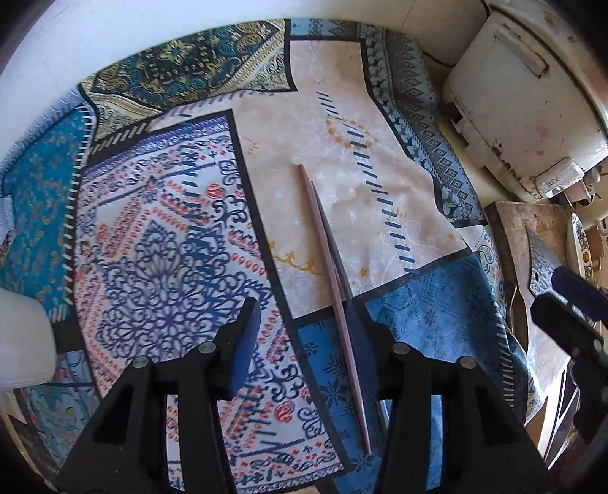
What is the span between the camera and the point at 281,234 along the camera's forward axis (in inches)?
6.30

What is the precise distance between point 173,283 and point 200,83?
21.6 cm

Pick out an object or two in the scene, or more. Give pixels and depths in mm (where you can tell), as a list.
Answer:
- white holder (23, 342)
- patterned cloth (160, 236): 147 mm

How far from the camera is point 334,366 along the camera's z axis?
0.141 m

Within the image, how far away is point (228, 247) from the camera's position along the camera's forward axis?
0.498ft

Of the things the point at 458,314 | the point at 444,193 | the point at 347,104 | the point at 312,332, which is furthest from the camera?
the point at 347,104

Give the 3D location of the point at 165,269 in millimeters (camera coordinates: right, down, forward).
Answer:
(-97, 17, 141)

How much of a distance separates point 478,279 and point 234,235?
0.680 feet

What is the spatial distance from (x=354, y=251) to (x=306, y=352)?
78 mm

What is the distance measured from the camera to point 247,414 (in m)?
0.122

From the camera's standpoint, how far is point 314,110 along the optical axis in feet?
0.674

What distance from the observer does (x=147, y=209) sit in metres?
0.149

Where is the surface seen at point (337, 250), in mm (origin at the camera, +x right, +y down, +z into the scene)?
(24, 4, 165)

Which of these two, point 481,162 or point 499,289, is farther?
point 481,162

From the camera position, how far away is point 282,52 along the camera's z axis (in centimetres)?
19.6

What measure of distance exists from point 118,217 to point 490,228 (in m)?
0.369

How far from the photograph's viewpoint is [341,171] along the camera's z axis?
0.185 m

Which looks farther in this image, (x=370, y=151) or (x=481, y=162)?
(x=481, y=162)
